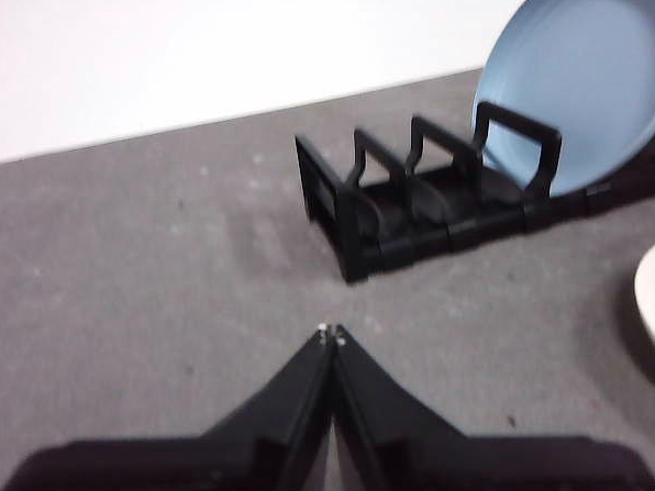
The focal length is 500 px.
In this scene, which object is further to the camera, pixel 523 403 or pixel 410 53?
pixel 410 53

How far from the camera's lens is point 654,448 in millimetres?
227

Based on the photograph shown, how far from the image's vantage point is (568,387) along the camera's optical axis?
0.263 meters

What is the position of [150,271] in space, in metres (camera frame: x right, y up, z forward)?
(-0.145, -0.022, 0.409)

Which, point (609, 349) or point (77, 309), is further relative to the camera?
point (77, 309)

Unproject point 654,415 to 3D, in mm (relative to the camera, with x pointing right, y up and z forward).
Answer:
(159, -83, 242)

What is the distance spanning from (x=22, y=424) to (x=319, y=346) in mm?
253

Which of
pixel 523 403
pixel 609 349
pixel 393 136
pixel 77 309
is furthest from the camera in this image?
pixel 393 136

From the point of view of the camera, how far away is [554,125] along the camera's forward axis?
1.375 ft

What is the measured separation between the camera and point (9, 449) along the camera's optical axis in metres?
0.270

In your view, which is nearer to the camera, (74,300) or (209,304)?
(209,304)

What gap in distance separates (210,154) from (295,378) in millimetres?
573

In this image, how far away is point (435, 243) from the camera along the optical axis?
0.375 m

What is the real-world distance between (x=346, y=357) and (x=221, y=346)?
22.7cm

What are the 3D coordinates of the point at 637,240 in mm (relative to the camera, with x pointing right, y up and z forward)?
(229, 4, 368)

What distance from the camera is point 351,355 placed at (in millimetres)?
111

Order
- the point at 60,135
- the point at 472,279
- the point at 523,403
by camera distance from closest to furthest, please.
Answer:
the point at 523,403, the point at 472,279, the point at 60,135

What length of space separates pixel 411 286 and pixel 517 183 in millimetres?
134

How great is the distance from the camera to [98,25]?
26.46 inches

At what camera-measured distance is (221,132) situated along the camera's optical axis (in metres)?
0.710

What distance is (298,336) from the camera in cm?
32.1

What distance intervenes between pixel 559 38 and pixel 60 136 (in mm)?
654

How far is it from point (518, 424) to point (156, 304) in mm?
254
